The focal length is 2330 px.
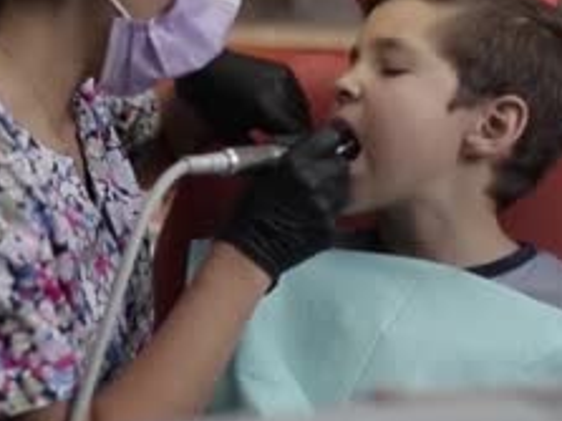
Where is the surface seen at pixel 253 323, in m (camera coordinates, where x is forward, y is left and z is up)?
(2.14, 0.03, -0.10)

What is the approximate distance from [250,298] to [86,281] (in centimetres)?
14

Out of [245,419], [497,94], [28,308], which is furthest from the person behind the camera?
[497,94]

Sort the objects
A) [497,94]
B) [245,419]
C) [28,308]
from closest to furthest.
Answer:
[245,419] < [28,308] < [497,94]

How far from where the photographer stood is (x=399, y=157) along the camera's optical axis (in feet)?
6.85

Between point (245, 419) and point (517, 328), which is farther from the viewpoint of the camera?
point (517, 328)

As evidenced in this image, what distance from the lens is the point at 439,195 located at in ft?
6.98

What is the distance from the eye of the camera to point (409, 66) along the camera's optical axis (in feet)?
6.90

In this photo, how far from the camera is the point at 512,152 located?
84.4 inches

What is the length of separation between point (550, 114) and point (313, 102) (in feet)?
0.82

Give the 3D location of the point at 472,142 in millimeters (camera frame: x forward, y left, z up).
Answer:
(2134, -175, 62)

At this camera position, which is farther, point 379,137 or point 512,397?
point 379,137

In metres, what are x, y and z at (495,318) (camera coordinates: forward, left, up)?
(2.04, -0.19, -0.09)

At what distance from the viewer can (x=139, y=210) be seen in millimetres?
1972

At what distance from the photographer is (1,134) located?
6.14ft

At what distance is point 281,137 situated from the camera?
218cm

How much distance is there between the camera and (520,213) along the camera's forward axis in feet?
7.20

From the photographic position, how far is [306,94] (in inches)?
89.2

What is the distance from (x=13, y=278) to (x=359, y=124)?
415mm

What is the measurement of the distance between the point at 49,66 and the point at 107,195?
13cm

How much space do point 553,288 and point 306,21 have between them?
192 centimetres

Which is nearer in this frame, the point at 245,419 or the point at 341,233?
the point at 245,419

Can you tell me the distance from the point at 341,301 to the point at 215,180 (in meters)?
0.21
